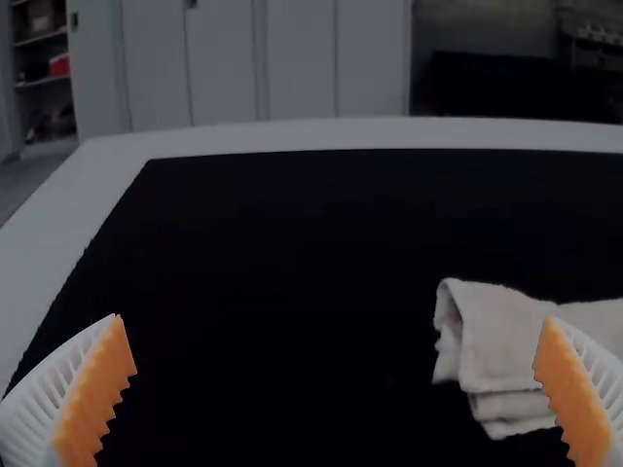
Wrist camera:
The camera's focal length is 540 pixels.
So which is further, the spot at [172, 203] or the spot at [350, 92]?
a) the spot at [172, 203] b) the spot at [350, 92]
b
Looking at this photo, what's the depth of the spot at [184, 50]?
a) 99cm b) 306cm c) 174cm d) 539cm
b
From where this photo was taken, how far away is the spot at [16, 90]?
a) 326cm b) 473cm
a
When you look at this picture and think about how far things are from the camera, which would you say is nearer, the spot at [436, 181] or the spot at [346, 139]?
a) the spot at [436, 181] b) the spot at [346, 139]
a
